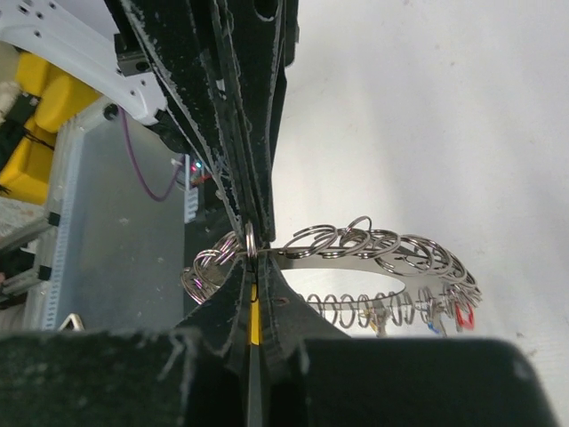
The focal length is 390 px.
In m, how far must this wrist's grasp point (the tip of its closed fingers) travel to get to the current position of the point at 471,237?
0.306

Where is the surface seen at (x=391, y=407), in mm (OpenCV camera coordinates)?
(8, 15, 30)

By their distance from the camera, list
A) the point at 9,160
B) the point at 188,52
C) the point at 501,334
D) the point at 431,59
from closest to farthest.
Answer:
the point at 188,52
the point at 501,334
the point at 431,59
the point at 9,160

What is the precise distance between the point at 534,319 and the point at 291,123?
1.229 feet

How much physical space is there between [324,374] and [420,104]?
48.3cm

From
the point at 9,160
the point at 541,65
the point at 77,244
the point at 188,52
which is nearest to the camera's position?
the point at 188,52

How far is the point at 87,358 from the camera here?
0.100 feet

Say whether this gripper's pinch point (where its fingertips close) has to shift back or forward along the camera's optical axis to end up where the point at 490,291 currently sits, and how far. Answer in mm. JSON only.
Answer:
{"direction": "forward", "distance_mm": 213}

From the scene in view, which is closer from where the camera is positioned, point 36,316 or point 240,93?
point 240,93

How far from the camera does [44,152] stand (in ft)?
7.344

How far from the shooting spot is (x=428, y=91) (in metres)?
0.466

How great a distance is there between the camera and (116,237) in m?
0.687

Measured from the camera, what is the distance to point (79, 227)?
2.502 feet

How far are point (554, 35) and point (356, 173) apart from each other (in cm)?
24.2

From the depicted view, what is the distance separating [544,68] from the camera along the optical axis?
40.7 centimetres

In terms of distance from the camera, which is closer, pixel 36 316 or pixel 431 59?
pixel 431 59

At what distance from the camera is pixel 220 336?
72 mm

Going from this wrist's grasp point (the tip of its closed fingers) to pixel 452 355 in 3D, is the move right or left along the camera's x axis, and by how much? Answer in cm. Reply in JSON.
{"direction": "right", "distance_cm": 2.5}

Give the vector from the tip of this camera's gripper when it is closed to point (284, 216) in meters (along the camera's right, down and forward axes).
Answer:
(0.011, -0.015, 0.361)

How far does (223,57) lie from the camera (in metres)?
0.115

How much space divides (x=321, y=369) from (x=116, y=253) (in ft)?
2.329

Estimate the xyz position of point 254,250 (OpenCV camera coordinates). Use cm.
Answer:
(-1.1, 1.3, 14.0)

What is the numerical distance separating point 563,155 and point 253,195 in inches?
14.24

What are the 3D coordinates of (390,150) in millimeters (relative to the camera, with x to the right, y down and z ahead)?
(125, -74, 463)

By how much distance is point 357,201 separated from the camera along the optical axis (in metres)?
0.463

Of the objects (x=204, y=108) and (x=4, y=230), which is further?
(x=4, y=230)

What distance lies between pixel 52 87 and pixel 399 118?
8.265 feet
